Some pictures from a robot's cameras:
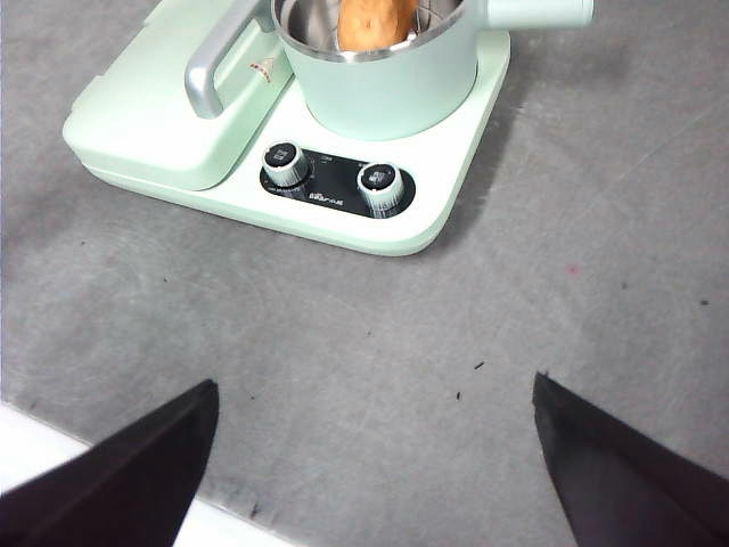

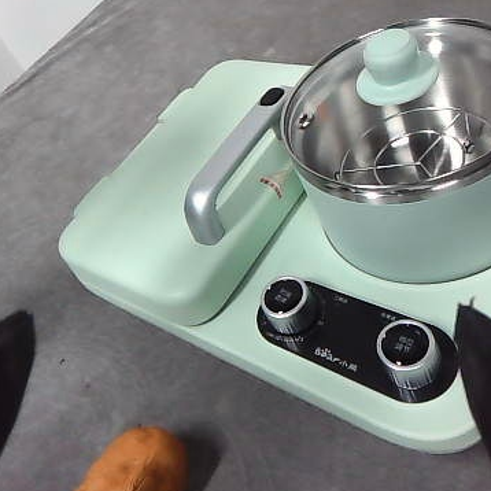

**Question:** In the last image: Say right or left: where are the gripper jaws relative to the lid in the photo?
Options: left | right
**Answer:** left

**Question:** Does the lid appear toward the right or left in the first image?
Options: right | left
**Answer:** left

